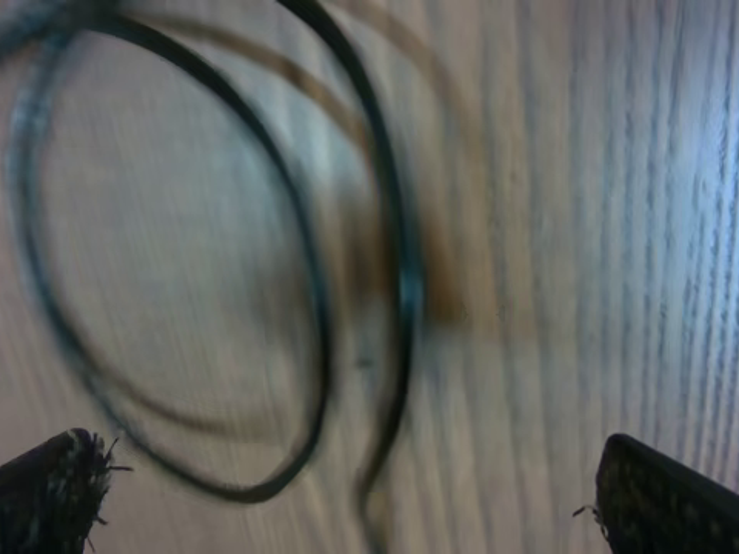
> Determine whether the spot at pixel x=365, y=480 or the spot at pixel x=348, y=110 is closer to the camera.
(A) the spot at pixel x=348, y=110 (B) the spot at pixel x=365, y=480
(A)
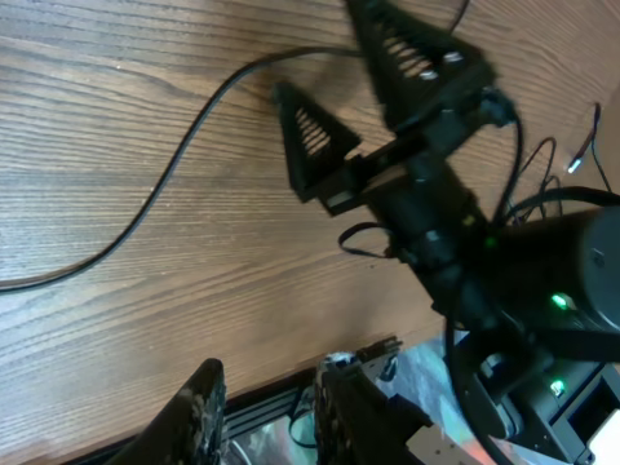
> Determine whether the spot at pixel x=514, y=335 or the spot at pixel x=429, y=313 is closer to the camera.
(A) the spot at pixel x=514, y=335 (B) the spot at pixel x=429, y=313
(A)
